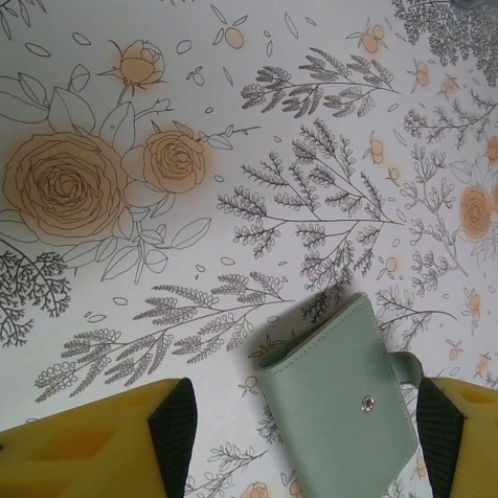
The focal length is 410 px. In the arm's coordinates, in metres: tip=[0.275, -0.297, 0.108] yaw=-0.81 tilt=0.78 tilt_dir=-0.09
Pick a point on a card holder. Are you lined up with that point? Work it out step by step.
Card holder: at (331, 382)
Spot straight below the gripper: (171, 338)
Gap right in the picture: about 0.073 m
Gap up in the picture: about -0.028 m
Picture right, in the arm's axes = (cos(yaw), sin(yaw)) = (cos(-0.81), sin(-0.81)) = (0.689, -0.724)
Picture up, in the arm's axes = (-sin(yaw), cos(yaw)) = (0.724, 0.689)
Move = gap right * picture right + gap up * picture up = 0.073 * (0.689, -0.724) + (-0.028) * (0.724, 0.689) = (0.030, -0.072) m
New position = tip + move = (0.275, -0.297) + (0.030, -0.072) = (0.305, -0.369) m
Distance to move = sqrt(0.030^2 + (-0.072)^2) = 0.078 m
Lined up (within 0.02 m)? 0.078 >= 0.02, so no
